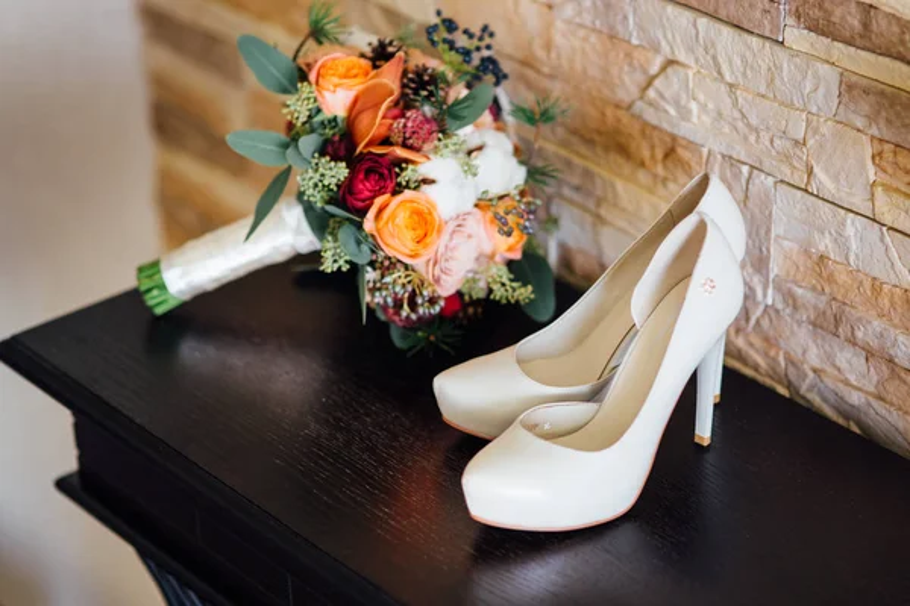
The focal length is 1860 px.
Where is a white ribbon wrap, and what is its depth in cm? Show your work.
Pixel: (235, 252)
Edges: (164, 281), (307, 223)
Size in the image = sqrt((307 - 164)^2 + (281 - 223)^2) = 154 px
Real size ≈ 12.5 cm
Depth = focal length * real size / size in the image = 1860 * 12.5 / 154 = 151.0 cm
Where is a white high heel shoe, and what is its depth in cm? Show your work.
Pixel: (634, 405)
Edges: (513, 526), (734, 253)
Size in the image = sqrt((734 - 513)^2 + (526 - 253)^2) = 351 px
Real size ≈ 23.6 cm
Depth = focal length * real size / size in the image = 1860 * 23.6 / 351 = 125.1 cm
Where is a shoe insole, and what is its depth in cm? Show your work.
Pixel: (631, 377)
Edges: (589, 450), (689, 279)
Size in the image = sqrt((689 - 589)^2 + (450 - 279)^2) = 198 px
Real size ≈ 14.0 cm
Depth = focal length * real size / size in the image = 1860 * 14.0 / 198 = 131.5 cm
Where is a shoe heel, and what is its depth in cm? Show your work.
Pixel: (707, 391)
Edges: (699, 443), (721, 337)
Size in the image = sqrt((721 - 699)^2 + (443 - 337)^2) = 108 px
Real size ≈ 7.7 cm
Depth = focal length * real size / size in the image = 1860 * 7.7 / 108 = 132.6 cm
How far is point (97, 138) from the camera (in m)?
2.02
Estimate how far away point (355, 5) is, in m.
1.70
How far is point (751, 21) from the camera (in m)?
1.32
